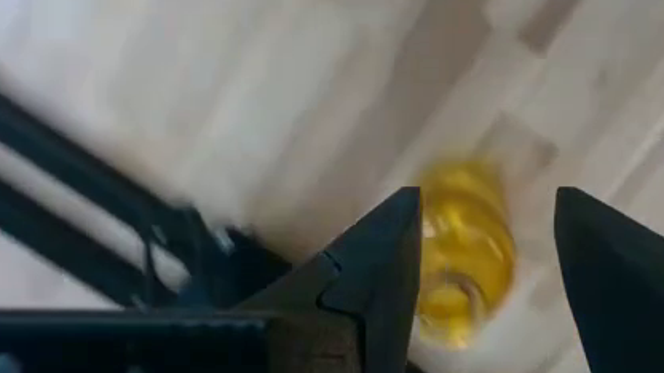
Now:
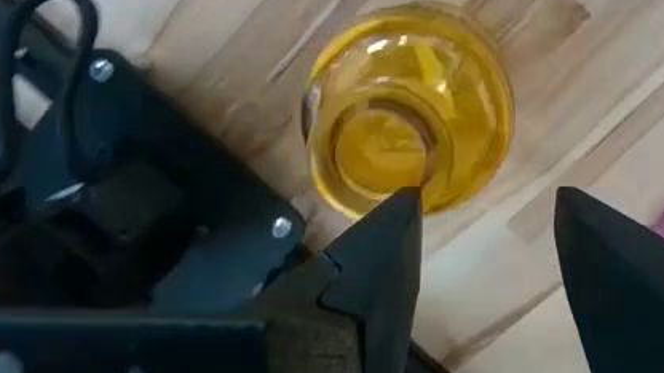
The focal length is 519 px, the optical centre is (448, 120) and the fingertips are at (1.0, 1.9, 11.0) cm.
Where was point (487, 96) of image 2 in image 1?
[500, 243]
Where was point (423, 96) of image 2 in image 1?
[461, 266]
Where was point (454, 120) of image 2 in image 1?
[481, 263]
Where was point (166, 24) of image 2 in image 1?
[259, 196]
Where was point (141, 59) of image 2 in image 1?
[243, 224]
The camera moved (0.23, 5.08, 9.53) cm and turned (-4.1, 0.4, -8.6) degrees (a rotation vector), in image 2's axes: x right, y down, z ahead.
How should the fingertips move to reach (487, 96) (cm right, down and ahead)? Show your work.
Match in image 1: (500, 243)
Lens distortion: small
Corrected for the turn = (500, 243) rotated by (4.1, -0.4, 8.6) degrees = (480, 210)
Parallax in y = 210 - 96 = 114 px
Pixels from centre = 210 - 120 = 90 px
Depth = (focal length * move down - pixels from centre * move ahead) / parallax = (519 * 5.08 - 90 * 9.53) / 114 = (2636.52 - 857.7) / 114 = 1778.82 / 114 = 15.6 cm
Right of the camera = (x - centre x) * depth / focal length = (487 - 448) * 15.6 / 519 = 1.2 cm
Down from the camera = (y - centre y) * depth / focal length = (96 - 120) * 15.6 / 519 = -0.7 cm
Offset = (right, down, depth) - fingertips = (1.2, -0.7, 15.6) - (1.0, 1.9, 11.0) = (0.2, -2.6, 4.6) cm
Would the fingertips close on that exact spot? no
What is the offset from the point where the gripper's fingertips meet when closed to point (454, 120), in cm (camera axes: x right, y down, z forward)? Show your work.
Match in image 1: (481, 263)
Lens distortion: small
Corrected for the turn = (481, 263) rotated by (4.1, -0.4, 8.6) degrees = (458, 227)
Parallax in y = 227 - 120 = 107 px
Pixels from centre = 227 - 120 = 107 px
Depth = (focal length * move down - pixels from centre * move ahead) / parallax = (519 * 5.08 - 107 * 9.53) / 107 = (2636.52 - 1019.71) / 107 = 1616.81 / 107 = 15.1 cm
Right of the camera = (x - centre x) * depth / focal length = (454 - 448) * 15.1 / 519 = 0.2 cm
Down from the camera = (y - centre y) * depth / focal length = (120 - 120) * 15.1 / 519 = 0.0 cm
Offset = (right, down, depth) - fingertips = (0.2, 0.0, 15.1) - (1.0, 1.9, 11.0) = (-0.8, -1.9, 4.1) cm
Would the fingertips close on that exact spot? no
